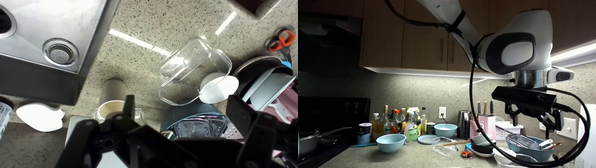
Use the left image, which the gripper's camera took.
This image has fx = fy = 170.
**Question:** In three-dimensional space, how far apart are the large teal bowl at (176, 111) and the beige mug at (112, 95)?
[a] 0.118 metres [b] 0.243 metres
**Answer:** b

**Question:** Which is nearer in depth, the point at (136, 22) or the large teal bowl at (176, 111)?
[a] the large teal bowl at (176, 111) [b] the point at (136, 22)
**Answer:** b

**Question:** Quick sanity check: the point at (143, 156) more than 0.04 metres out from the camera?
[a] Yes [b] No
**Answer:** a

